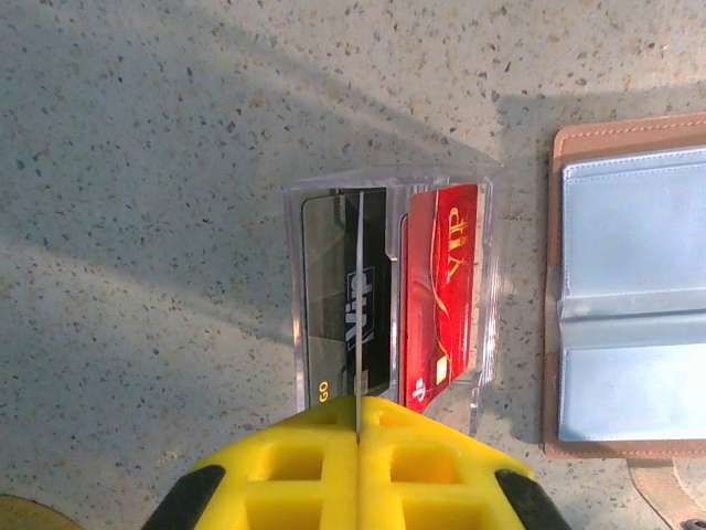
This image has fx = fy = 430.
Of the wallet at [629, 287] and the tray at [386, 293], which has the smaller depth?

the tray

If I'm looking through this camera, how far away is the black card at [337, 298], in millimetres? Roughly is fine. Spell it out.

one hundred forty-nine millimetres

Estimate the camera's range to the red card at [445, 293]. (Unit: millimetres) Roughly is fine. Spell it out.

one hundred sixty-nine millimetres

Determine whether the spot at pixel [368, 59] is positioned at a distance of less than 340 millimetres from the camera. Write 1 for yes and 0 for no.

1

i need the depth for the spot at pixel [393, 70]
(Unit: millimetres) Roughly is fine. Spell it out.

one hundred seventy-seven millimetres

the depth at the spot at pixel [317, 112], in millimetres? Roughly is fine. Spell it out.

one hundred eighty-four millimetres

Is the spot at pixel [554, 208] nearer the camera than the spot at pixel [83, 377], or is it the reverse?

the spot at pixel [554, 208]

Checking: how far is the spot at pixel [500, 147] from my camera right now, in millimetres? Roughly is fine. Spell it out.

one hundred eighty-one millimetres

